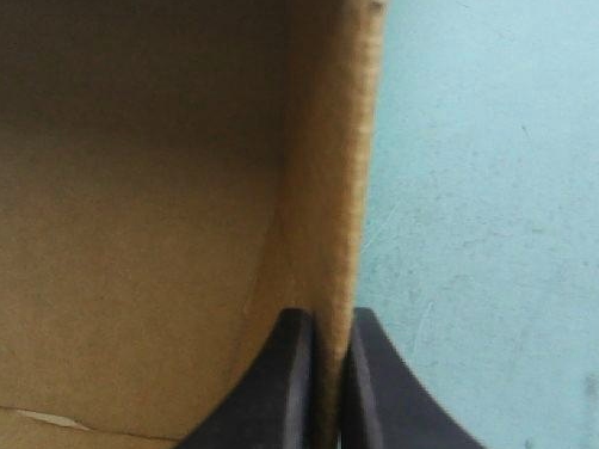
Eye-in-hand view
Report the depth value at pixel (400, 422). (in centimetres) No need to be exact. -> ~8 cm
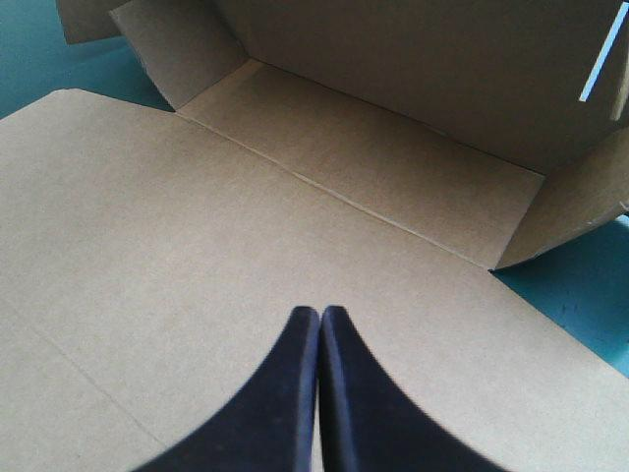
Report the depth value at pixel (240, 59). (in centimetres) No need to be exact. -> ~43 cm
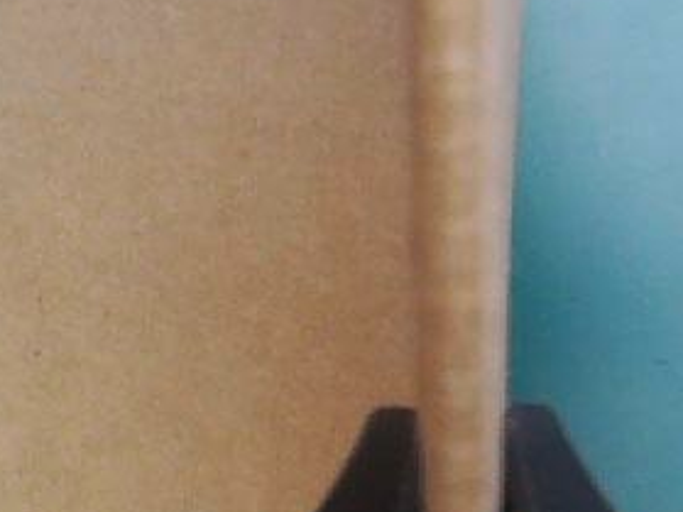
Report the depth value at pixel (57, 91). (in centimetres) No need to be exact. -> ~18 cm
